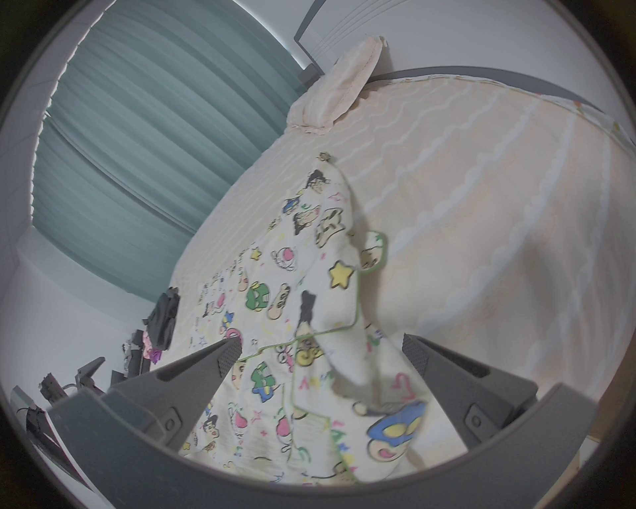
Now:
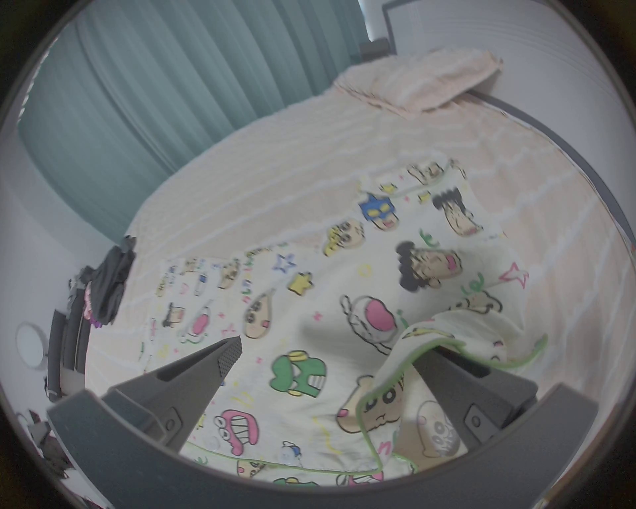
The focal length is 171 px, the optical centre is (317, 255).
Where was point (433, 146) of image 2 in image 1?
[332, 148]
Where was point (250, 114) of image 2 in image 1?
[239, 170]
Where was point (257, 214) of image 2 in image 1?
[245, 236]
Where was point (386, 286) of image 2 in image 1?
[289, 239]
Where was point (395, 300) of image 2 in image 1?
[292, 243]
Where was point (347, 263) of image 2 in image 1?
[274, 236]
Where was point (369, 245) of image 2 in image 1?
[283, 223]
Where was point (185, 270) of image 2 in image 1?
[212, 281]
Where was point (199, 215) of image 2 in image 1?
[217, 251]
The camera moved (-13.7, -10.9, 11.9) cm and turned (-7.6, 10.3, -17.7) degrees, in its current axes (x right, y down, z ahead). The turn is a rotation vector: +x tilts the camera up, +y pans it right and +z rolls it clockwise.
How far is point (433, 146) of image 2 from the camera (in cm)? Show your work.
Match in image 1: (332, 148)
Lens distortion: too large to triangulate
Depth by eye ~ 22.4 cm
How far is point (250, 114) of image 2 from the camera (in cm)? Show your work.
Match in image 1: (239, 170)
Lens distortion: too large to triangulate
Depth by eye ~ 93.7 cm
